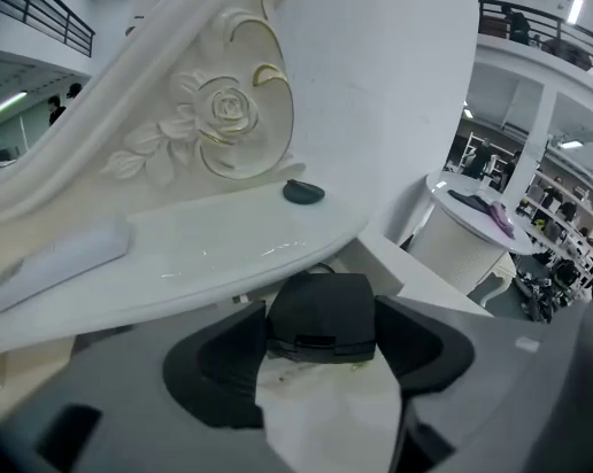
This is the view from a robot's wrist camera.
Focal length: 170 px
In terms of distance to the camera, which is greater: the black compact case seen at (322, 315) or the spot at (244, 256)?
the spot at (244, 256)

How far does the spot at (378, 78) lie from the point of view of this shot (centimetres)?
roughly 25.1 centimetres

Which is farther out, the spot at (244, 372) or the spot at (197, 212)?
the spot at (197, 212)

